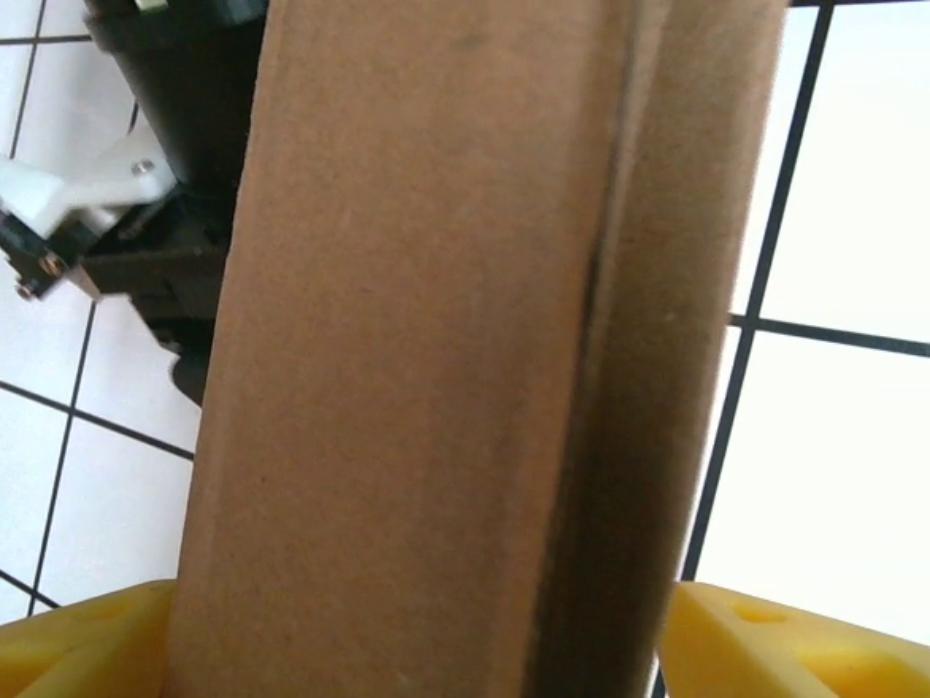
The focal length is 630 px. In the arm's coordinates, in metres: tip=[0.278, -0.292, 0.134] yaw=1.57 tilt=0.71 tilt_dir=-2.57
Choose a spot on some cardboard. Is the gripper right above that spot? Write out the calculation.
Cardboard: at (494, 199)
Spot straight below the gripper: (428, 612)
Offset right in the picture ≈ 0.021 m
Offset up in the picture ≈ 0.050 m
Picture right, in the arm's axes = (cos(yaw), sin(yaw)) = (cos(1.57), sin(1.57)) = (0.001, 1.000)
Picture up, in the arm's axes = (-sin(yaw), cos(yaw)) = (-1.000, 0.001)
Move = offset right × picture right + offset up × picture up = 0.021 × (0.001, 1.000) + 0.050 × (-1.000, 0.001) = (-0.050, 0.021) m
Target = tip + move = (0.278, -0.292) + (-0.050, 0.021) = (0.228, -0.271) m
Distance to move = √((-0.050)² + 0.021²) = 0.054 m
Lined up (within 0.02 m)? 0.054 ≥ 0.02, so no
